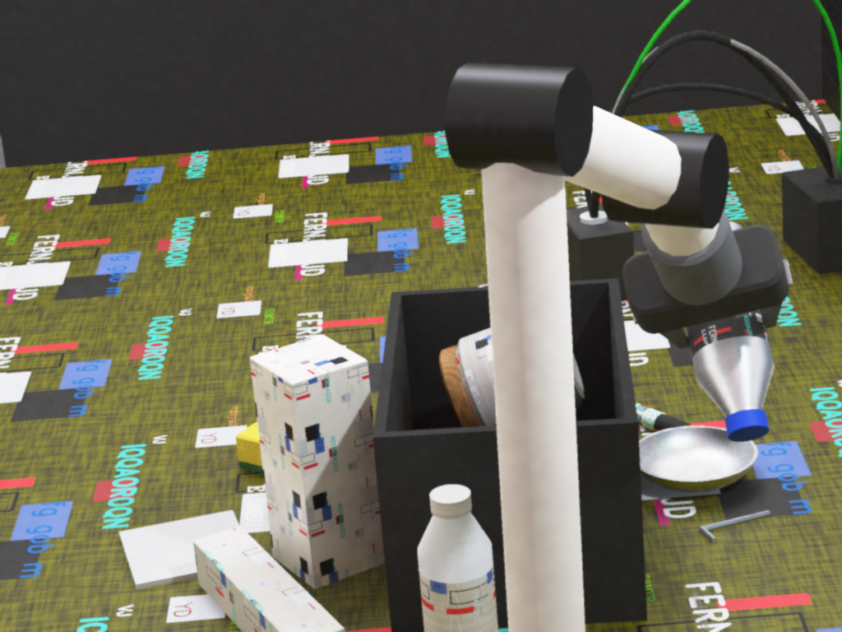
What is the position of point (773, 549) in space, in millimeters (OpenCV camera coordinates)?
(289, 191, 1769)

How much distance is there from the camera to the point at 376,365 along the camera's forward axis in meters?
2.19

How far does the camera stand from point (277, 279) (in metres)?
2.44

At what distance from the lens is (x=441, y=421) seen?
1.94 m

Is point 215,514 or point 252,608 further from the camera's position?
point 215,514

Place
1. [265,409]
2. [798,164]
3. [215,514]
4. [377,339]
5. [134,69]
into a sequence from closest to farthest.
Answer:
[265,409]
[215,514]
[377,339]
[798,164]
[134,69]

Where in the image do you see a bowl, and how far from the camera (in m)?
(695, 458), 1.925 m

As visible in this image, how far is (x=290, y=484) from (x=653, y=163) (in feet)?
1.87

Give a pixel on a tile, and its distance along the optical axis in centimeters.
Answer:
(170, 548), 184.3 centimeters

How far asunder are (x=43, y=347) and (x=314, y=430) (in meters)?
0.67

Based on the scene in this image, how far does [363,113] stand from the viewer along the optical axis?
4557 mm

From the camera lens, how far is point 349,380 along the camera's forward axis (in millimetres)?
1726

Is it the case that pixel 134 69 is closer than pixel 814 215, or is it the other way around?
pixel 814 215

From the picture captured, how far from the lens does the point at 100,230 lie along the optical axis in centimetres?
264.6

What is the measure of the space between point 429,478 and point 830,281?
0.81m

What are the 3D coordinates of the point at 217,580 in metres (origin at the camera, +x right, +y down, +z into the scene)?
(-0.164, 0.213, 1.740)

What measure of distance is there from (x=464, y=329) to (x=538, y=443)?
2.202 feet

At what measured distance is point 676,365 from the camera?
2.13 meters

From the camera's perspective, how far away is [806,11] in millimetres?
4396
